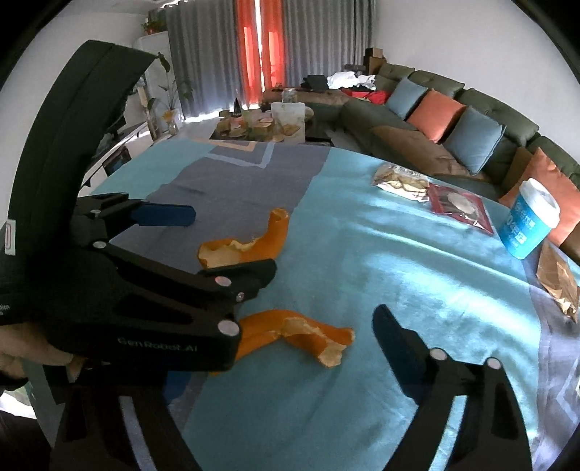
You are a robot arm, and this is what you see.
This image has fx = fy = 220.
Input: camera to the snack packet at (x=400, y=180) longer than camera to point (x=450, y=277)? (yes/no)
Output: Yes
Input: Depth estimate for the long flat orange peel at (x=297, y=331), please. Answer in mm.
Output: Around 113 millimetres
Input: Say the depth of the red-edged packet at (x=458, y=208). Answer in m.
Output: Around 0.189 metres
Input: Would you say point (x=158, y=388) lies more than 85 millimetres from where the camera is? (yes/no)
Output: No
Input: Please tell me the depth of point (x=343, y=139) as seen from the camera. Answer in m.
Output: Around 1.931 metres
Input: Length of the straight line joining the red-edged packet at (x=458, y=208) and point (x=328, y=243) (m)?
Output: Around 0.160 metres
